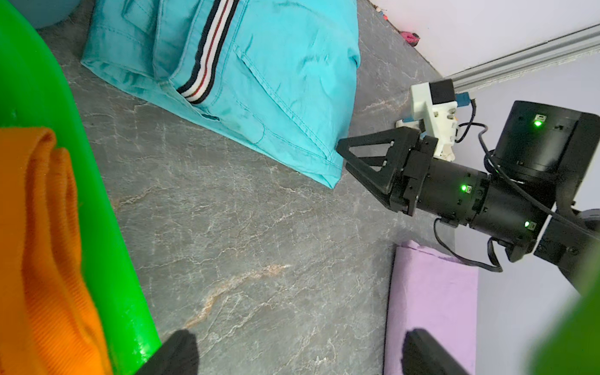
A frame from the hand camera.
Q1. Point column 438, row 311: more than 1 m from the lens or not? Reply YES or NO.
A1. NO

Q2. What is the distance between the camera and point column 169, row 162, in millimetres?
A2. about 244 mm

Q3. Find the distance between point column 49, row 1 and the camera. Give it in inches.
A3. about 6.7 in

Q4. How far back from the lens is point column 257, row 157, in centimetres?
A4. about 30.8 cm

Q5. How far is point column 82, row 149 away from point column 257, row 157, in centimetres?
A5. about 19.0 cm

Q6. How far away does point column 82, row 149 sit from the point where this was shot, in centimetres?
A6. about 12.6 cm

